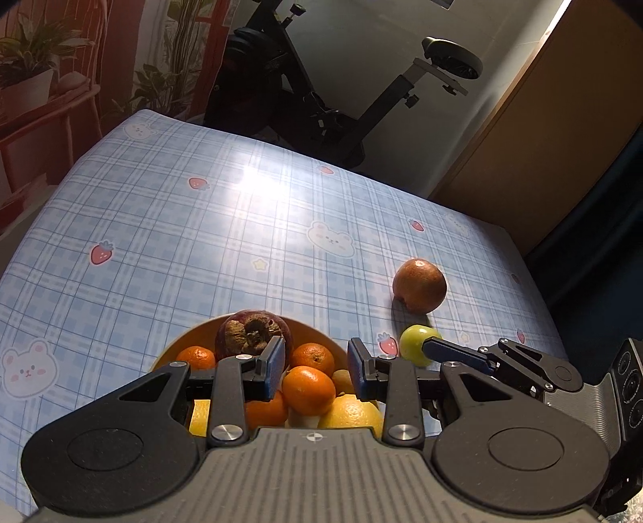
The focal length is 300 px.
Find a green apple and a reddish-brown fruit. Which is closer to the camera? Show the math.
Green apple: at (412, 340), depth: about 29.2 cm
Reddish-brown fruit: at (418, 282), depth: about 32.3 cm
Compare the depths: 29.2 < 32.3
Closer: green apple
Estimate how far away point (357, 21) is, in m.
0.886
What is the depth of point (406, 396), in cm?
7.5
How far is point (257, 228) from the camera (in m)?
0.346
